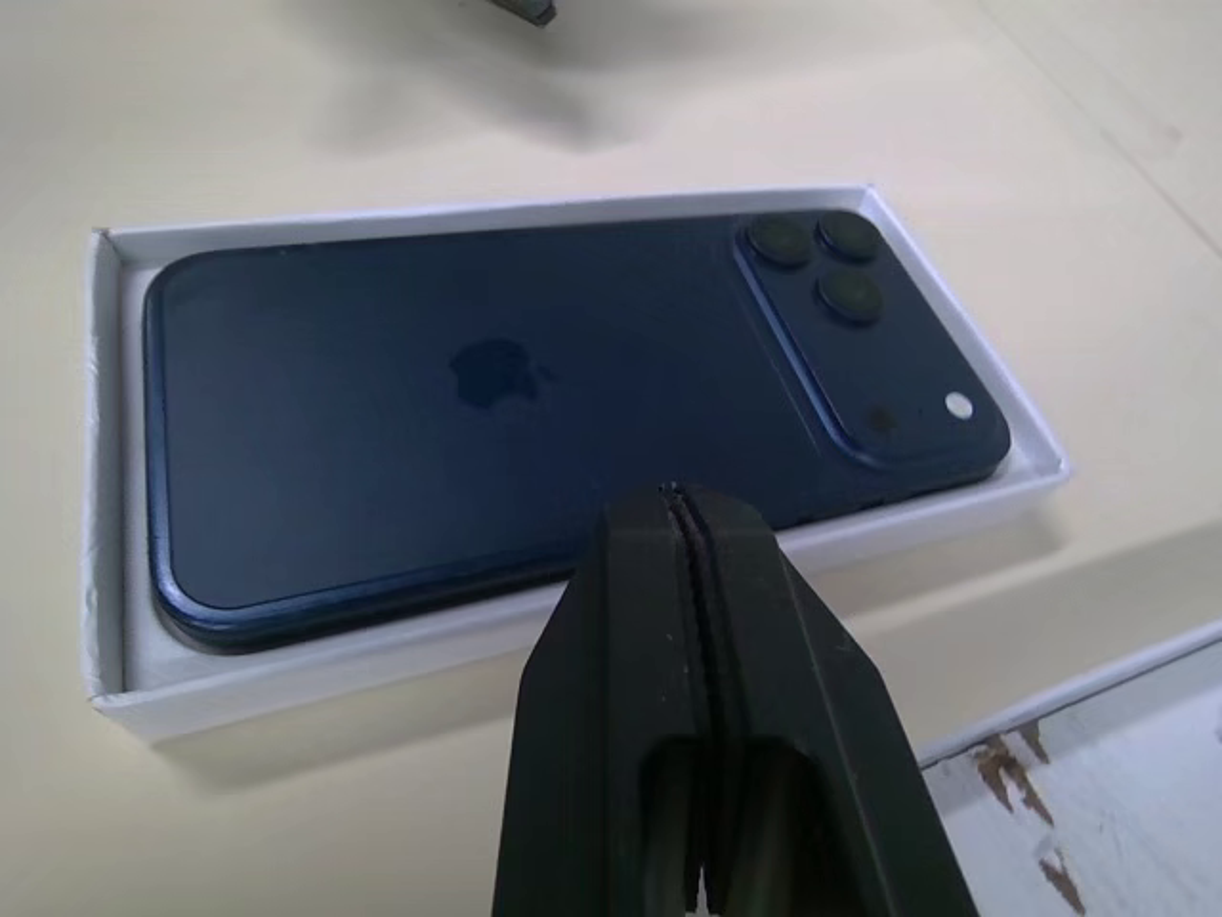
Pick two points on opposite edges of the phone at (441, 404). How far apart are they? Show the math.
True span ≈ 15.8 cm
Edge pixels: (147, 469), (923, 298)
Span in pixels = √((923 − 147)² + (469 − 298)²) = 795 px
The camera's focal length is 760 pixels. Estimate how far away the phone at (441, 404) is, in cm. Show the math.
Depth = focal length × true span ÷ span in pixels = 760 × 15.8 ÷ 795 = 15.1 cm
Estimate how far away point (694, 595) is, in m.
0.07
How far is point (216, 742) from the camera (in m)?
0.12
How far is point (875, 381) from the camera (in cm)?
15.5
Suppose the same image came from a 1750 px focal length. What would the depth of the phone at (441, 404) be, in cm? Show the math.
Depth = focal length × true span ÷ span in pixels = 1750 × 15.8 ÷ 795 = 34.8 cm
